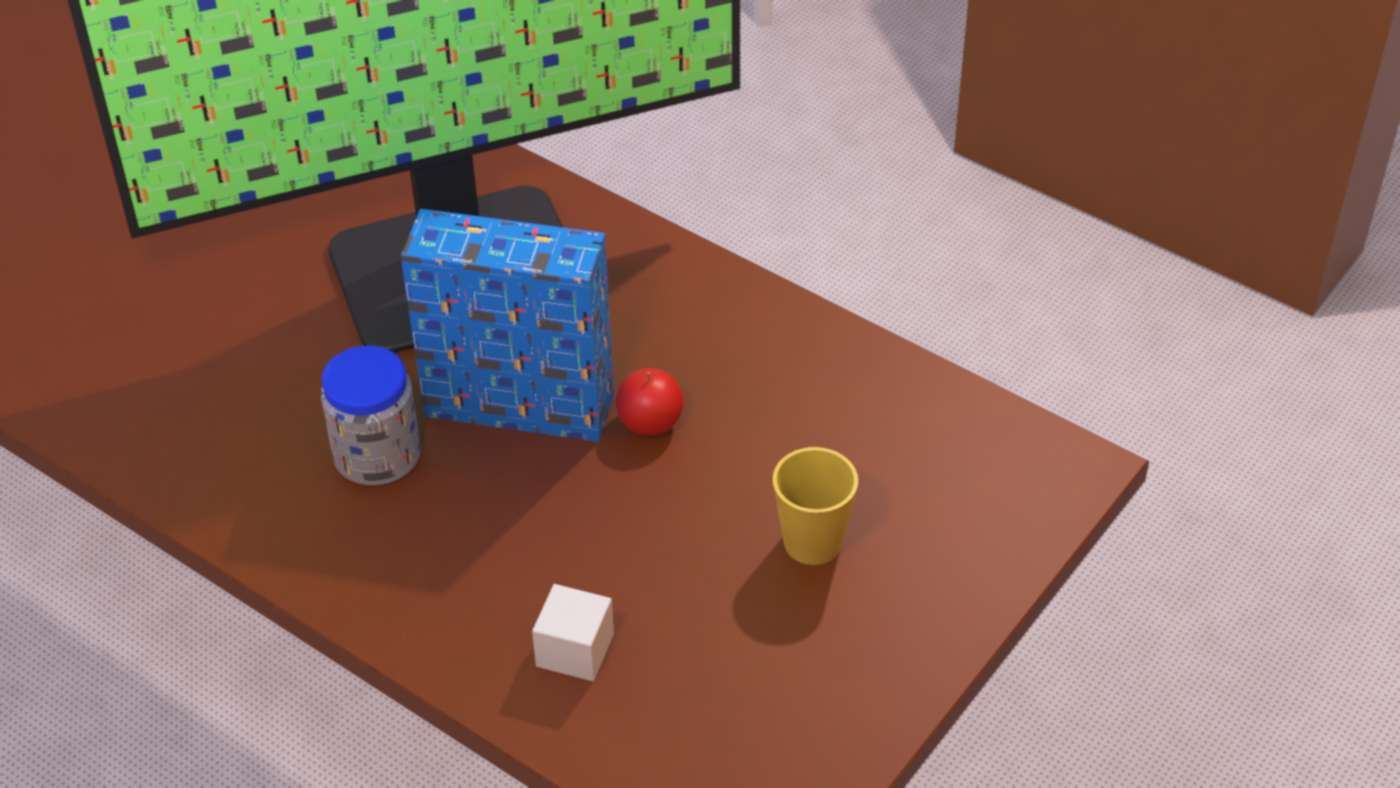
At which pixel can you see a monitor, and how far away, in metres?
[375, 105], 1.991 metres

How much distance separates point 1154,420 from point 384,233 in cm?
120.4

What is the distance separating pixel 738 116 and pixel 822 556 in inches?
61.83

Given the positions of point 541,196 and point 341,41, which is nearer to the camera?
point 341,41

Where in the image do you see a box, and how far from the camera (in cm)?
(510, 323), 193.4 cm

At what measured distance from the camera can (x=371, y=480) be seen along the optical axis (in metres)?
1.982

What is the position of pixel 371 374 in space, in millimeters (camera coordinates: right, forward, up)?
(-279, 1939, 17)

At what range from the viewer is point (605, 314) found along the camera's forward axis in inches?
77.53

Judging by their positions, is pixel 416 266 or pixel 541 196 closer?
pixel 416 266

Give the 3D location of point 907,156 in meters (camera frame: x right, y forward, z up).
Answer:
(0.302, 3.328, 0.346)

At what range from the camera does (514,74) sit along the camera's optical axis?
2022mm

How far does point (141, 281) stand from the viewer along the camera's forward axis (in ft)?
7.113

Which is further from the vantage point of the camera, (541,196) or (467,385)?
(541,196)

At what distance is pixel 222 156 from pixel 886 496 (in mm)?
645

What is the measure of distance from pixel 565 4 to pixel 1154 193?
136.7 cm

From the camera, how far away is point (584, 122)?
6.861 ft

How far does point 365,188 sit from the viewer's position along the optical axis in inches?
88.69

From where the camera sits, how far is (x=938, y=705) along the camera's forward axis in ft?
6.013

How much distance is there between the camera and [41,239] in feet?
7.245
